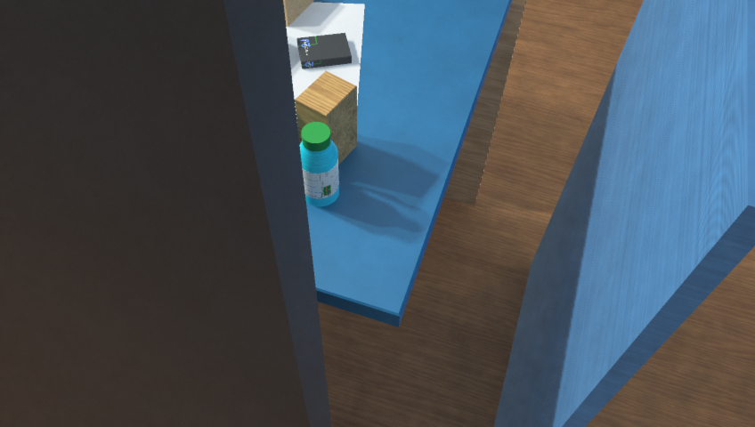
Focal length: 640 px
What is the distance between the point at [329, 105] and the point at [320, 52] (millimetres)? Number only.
203
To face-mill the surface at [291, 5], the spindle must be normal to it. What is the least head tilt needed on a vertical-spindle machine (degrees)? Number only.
90
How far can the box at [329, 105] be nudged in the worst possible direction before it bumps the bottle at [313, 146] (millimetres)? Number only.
5
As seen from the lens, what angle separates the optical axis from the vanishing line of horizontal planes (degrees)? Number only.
55
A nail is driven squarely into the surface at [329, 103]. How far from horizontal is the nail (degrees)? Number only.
89
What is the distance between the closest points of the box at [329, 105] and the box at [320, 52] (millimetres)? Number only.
115
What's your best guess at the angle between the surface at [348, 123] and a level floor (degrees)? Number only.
90
